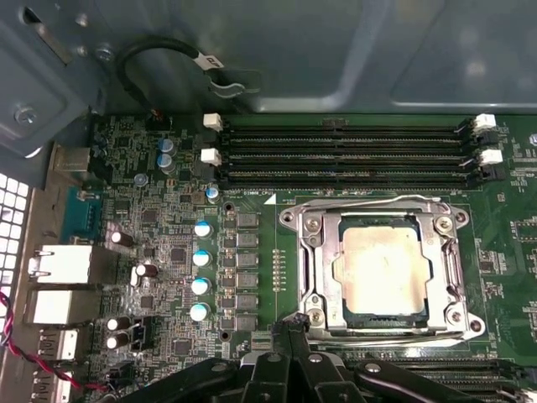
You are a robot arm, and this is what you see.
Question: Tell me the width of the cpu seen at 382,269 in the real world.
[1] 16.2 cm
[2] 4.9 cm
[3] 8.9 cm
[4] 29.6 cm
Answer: 2

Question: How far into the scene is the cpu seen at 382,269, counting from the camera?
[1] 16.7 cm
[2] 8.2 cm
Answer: 1

